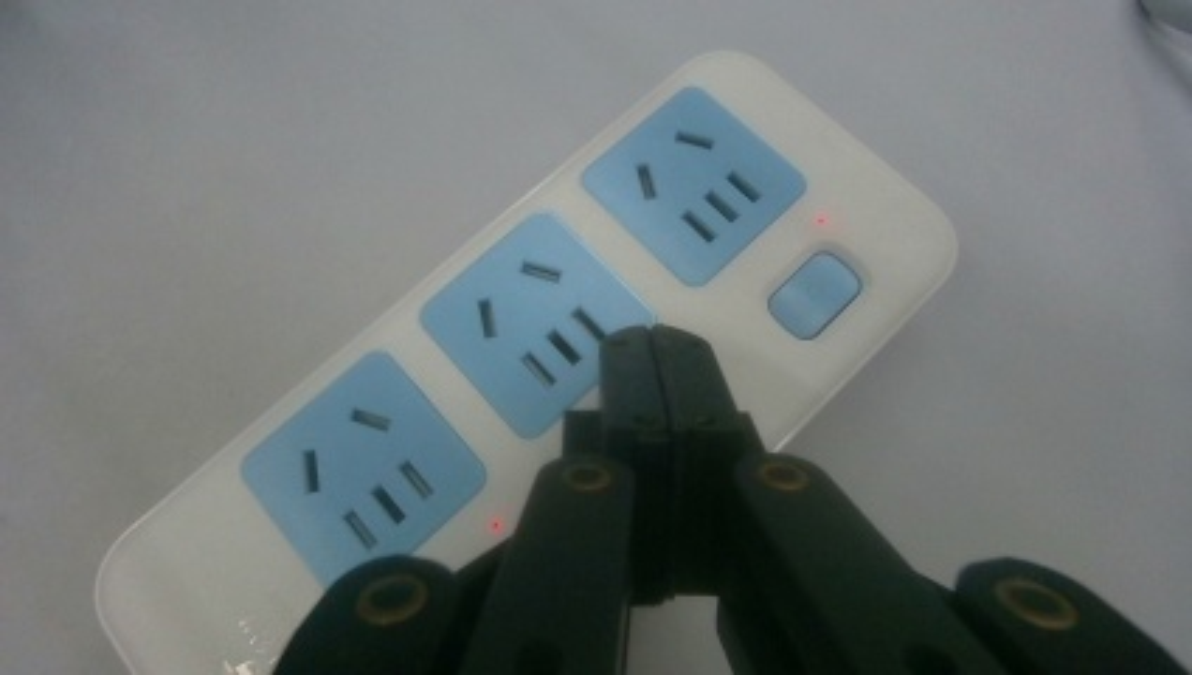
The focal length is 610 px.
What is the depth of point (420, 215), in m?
0.157
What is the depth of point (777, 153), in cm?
12.5
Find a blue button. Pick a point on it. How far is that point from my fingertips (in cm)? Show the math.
Where the fingertips would meet: at (643, 373), depth ~ 11.2 cm
Blue button: at (822, 288), depth ~ 11.6 cm
Forward = object depth - fingertip depth = 11.6 - 11.2 = 0.4 cm
Right of the fingertips ~ 3.5 cm
Down from the fingertips ~ -1.6 cm
Straight-line distance = sqrt(forward**2 + right**2 + down**2) = sqrt(0.4**2 + 3.5**2 + (-1.6)**2) = 3.9 cm
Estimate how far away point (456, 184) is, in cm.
15.9
